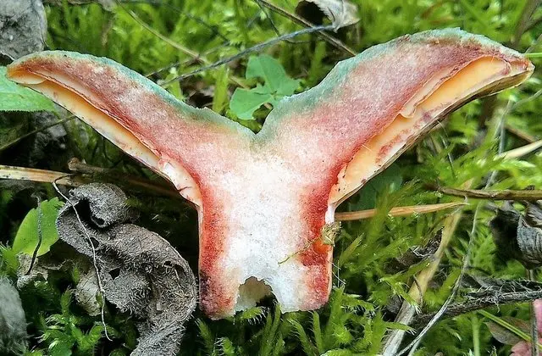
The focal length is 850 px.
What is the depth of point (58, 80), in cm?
11.4
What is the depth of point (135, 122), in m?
0.11
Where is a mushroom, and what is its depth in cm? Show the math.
Location: (287, 152)
Endpoints: (12, 80), (528, 75)
Span in the image = √((528 − 12)² + (80 − 75)²) = 516 px
Physical span ≈ 6.9 cm
Distance = focal length × physical span / span in the image = 850 × 6.9 / 516 = 11.4 cm
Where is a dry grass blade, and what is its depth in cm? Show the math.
Location: (398, 211)
Endpoints: (335, 218), (467, 204)
Span in the image = √((467 − 335)² + (218 − 204)²) = 133 px
Physical span ≈ 2.0 cm
Distance = focal length × physical span / span in the image = 850 × 2.0 / 133 = 12.8 cm
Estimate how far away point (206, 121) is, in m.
0.12
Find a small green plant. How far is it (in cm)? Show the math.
Location: (264, 91)
Endpoints: (235, 114), (282, 67)
Span in the image = √((282 − 235)² + (114 − 67)²) = 66 px
Physical span ≈ 1.1 cm
Distance = focal length × physical span / span in the image = 850 × 1.1 / 66 = 14.2 cm
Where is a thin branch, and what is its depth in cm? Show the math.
Location: (250, 50)
Endpoints: (162, 84), (329, 25)
Span in the image = √((329 − 162)² + (84 − 25)²) = 177 px
Physical span ≈ 2.9 cm
Distance = focal length × physical span / span in the image = 850 × 2.9 / 177 = 13.9 cm
